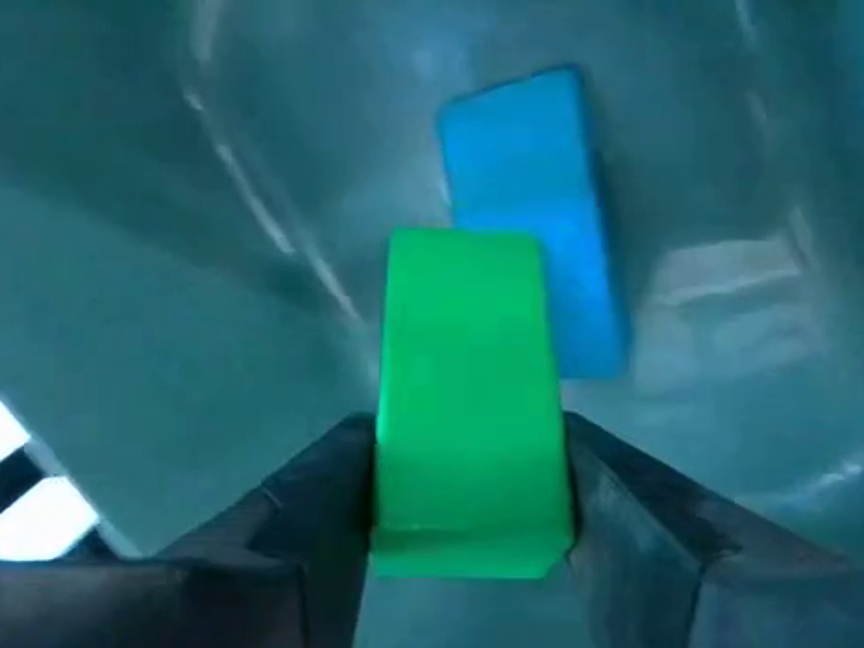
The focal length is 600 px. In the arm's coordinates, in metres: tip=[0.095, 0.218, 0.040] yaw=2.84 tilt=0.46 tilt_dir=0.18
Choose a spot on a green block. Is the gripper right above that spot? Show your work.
Green block: at (469, 400)
Going straight down, the gripper lands at: (467, 443)
Offset right in the picture ≈ 0.002 m
Offset up in the picture ≈ 0.015 m
Picture right, in the arm's axes = (cos(yaw), sin(yaw)) = (cos(2.84), sin(2.84)) = (-0.955, 0.297)
Picture up, in the arm's axes = (-sin(yaw), cos(yaw)) = (-0.297, -0.955)
Move = offset right × picture right + offset up × picture up = 0.002 × (-0.955, 0.297) + 0.015 × (-0.297, -0.955) = (-0.006, -0.014) m
New position = tip + move = (0.095, 0.218) + (-0.006, -0.014) = (0.089, 0.204) m
Length of the move = √((-0.006)² + (-0.014)²) = 0.015 m
Lined up (within 0.02 m)? 0.015 < 0.02, so yes
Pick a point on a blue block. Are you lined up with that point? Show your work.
Blue block: at (535, 211)
Going straight down, the gripper lands at: (467, 443)
Offset right in the picture ≈ 0.002 m
Offset up in the picture ≈ 0.034 m
Picture right, in the arm's axes = (cos(yaw), sin(yaw)) = (cos(2.84), sin(2.84)) = (-0.955, 0.297)
Picture up, in the arm's axes = (-sin(yaw), cos(yaw)) = (-0.297, -0.955)
Move = offset right × picture right + offset up × picture up = 0.002 × (-0.955, 0.297) + 0.034 × (-0.297, -0.955) = (-0.012, -0.032) m
New position = tip + move = (0.095, 0.218) + (-0.012, -0.032) = (0.083, 0.186) m
Length of the move = √((-0.012)² + (-0.032)²) = 0.034 m
Lined up (within 0.02 m)? 0.034 ≥ 0.02, so no
